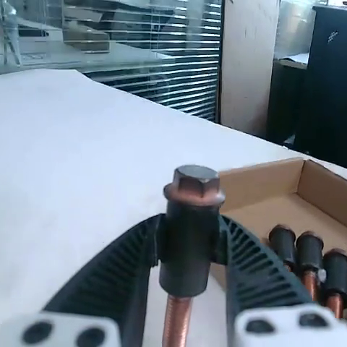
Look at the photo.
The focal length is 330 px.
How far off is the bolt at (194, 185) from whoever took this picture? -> Around 11.3 centimeters.
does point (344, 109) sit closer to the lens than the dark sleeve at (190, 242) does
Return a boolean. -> False
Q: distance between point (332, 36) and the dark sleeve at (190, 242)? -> Around 60.2 centimeters.
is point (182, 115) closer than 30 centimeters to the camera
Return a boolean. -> False
